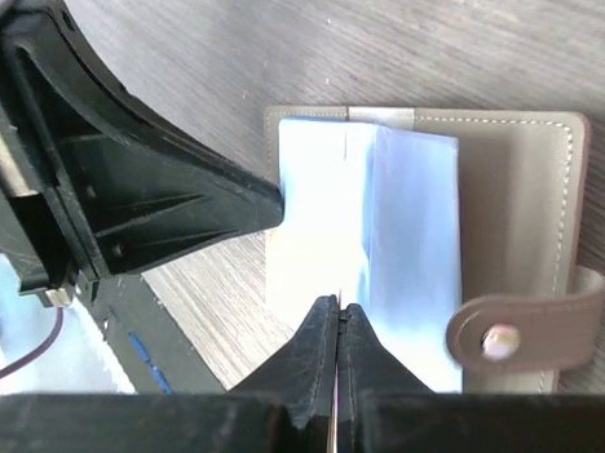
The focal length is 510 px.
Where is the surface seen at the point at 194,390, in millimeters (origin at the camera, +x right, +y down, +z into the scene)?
(-74, 114, 353)

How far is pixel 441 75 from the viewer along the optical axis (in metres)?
0.17

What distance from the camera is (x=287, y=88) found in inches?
9.26

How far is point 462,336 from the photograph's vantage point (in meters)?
0.13

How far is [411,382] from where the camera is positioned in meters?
0.08

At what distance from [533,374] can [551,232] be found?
0.149 ft

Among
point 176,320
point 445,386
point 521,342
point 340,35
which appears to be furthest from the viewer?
point 176,320

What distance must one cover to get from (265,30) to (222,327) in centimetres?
17.0

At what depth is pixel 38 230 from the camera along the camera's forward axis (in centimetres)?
19.1

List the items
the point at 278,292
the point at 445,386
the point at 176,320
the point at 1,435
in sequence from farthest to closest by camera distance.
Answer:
the point at 176,320 > the point at 278,292 > the point at 445,386 > the point at 1,435

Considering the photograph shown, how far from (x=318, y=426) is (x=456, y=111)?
5.20 inches

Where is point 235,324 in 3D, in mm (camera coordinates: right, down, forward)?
(-39, 58, 299)

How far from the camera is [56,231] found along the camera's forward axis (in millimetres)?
201

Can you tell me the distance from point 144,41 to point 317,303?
0.26 meters

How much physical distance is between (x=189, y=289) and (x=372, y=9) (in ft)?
0.70

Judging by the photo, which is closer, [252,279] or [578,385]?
[578,385]

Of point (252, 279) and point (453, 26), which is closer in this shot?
point (453, 26)

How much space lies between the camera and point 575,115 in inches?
5.24

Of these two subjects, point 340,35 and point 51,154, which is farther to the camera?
point 340,35

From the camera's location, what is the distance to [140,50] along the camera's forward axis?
0.34 meters

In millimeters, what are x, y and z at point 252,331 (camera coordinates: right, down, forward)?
(-28, 59, 286)

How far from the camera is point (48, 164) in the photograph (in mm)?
181

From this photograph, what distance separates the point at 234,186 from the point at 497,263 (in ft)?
0.37
